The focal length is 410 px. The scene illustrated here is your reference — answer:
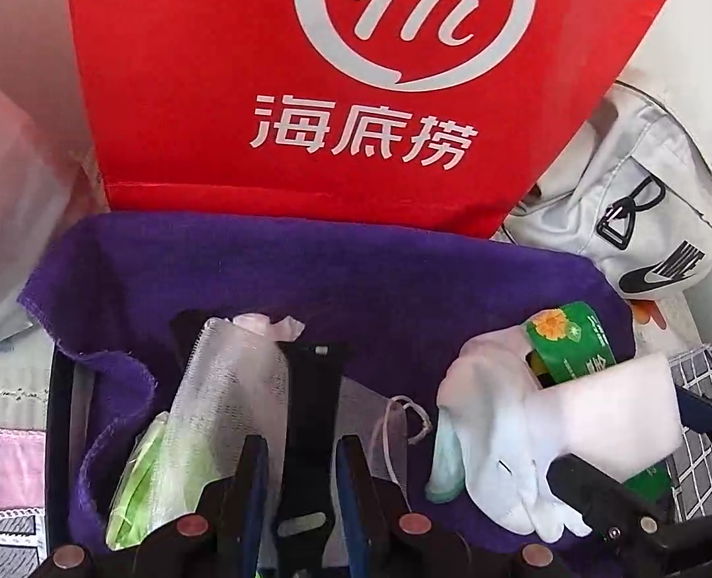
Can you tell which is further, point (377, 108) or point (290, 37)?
point (377, 108)

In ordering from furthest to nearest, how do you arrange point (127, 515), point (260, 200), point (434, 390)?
point (434, 390), point (260, 200), point (127, 515)

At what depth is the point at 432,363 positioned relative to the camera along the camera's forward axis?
8.41 inches

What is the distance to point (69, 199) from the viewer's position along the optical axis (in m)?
0.158

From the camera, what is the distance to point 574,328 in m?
0.198

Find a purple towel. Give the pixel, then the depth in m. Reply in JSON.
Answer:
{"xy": [307, 283], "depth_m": 0.204}

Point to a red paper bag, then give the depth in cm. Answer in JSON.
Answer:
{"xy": [340, 52], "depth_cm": 12.6}

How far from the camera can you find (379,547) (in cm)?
6.9

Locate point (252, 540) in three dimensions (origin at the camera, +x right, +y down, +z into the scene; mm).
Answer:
(-22, 55, 75)

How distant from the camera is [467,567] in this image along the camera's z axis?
0.061 m

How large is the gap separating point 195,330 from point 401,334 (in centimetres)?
10.7

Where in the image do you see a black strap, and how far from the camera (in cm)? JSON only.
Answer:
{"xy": [310, 402], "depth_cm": 12.6}

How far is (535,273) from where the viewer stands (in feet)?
0.829

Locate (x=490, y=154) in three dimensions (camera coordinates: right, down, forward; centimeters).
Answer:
(6.7, -6.7, 18.4)

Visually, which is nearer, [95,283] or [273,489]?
[273,489]

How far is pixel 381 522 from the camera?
76 mm

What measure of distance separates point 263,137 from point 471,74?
0.087 metres

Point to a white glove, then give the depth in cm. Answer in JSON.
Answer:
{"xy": [498, 442], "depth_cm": 16.5}

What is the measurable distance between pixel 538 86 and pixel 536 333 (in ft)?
0.399

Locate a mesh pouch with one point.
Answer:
[214, 402]

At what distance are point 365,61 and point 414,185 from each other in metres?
0.074

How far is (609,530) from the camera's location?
10.4cm
